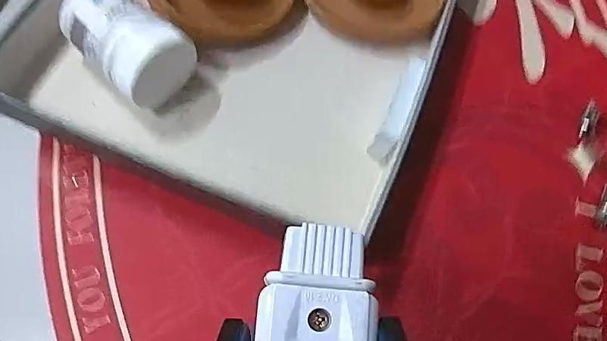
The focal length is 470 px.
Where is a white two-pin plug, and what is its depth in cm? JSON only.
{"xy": [314, 298], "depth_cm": 10.7}
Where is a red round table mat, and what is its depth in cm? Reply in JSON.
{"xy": [473, 290], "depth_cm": 20.3}
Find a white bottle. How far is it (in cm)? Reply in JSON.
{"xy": [128, 40], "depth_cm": 18.1}
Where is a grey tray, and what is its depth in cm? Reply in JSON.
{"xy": [245, 154], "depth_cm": 21.0}
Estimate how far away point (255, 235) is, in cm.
20.2
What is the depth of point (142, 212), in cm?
20.0
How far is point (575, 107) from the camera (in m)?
0.247
